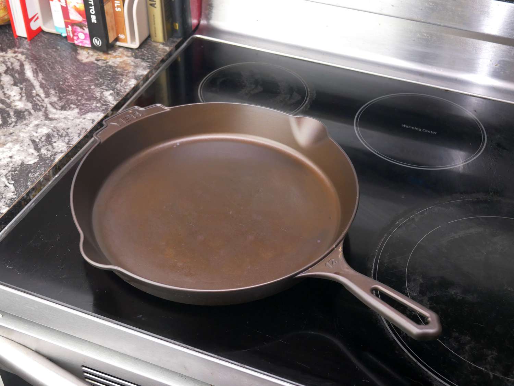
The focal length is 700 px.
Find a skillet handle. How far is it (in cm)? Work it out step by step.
Location: (373, 301)
Edges: (318, 262), (439, 334)
Span in pixels = √((439 − 318)² + (334 − 262)²) = 141 px
Actual span ≈ 14.2 cm
Distance from the camera = focal length × actual span / span in pixels = 700 × 14.2 / 141 = 70.5 cm
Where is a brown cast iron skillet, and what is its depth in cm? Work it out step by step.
Location: (222, 206)
Edges: (78, 170), (435, 314)
Span in pixels = √((435 − 78)² + (314 − 170)²) = 385 px
Actual span ≈ 48.2 cm
Distance from the camera = focal length × actual span / span in pixels = 700 × 48.2 / 385 = 87.6 cm
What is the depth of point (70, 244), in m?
0.838
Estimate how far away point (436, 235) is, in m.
0.873
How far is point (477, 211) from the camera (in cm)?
90.7
